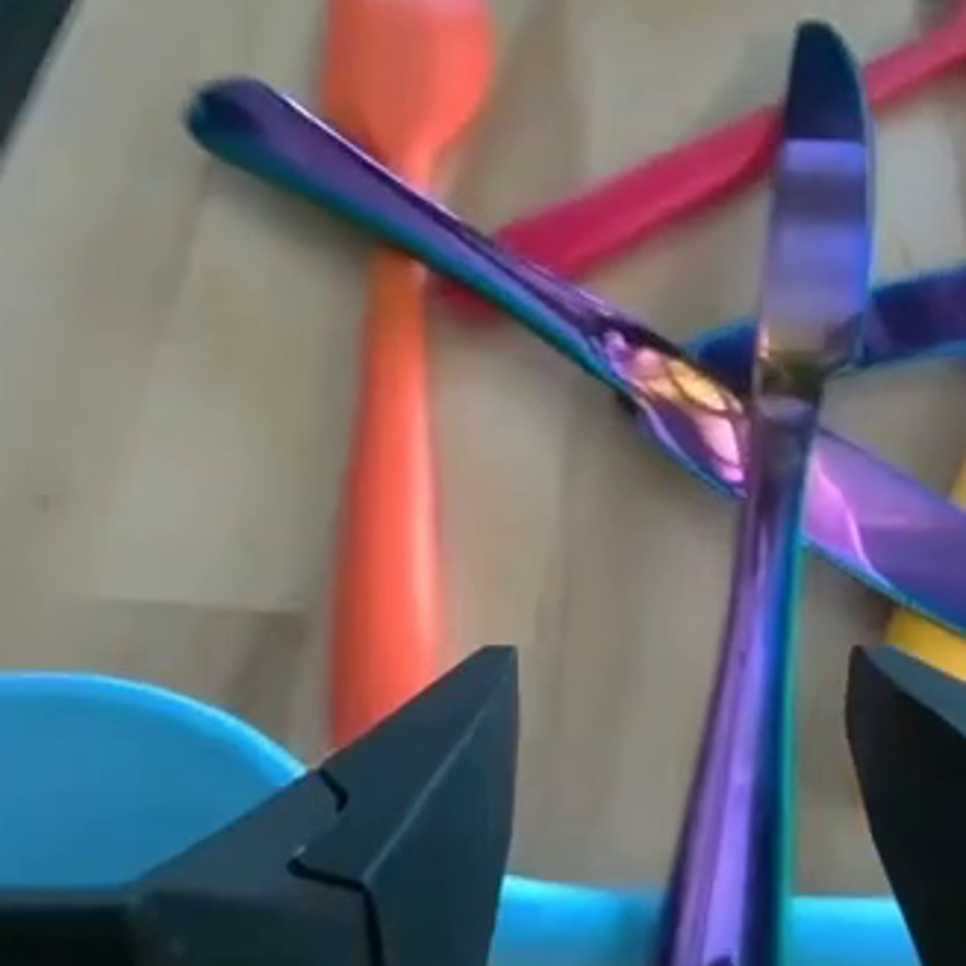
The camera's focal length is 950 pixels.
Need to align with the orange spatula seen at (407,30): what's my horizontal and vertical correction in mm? left: 58, up: 84
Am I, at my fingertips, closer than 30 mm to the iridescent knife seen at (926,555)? no
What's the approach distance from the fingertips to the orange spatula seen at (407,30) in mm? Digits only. 153
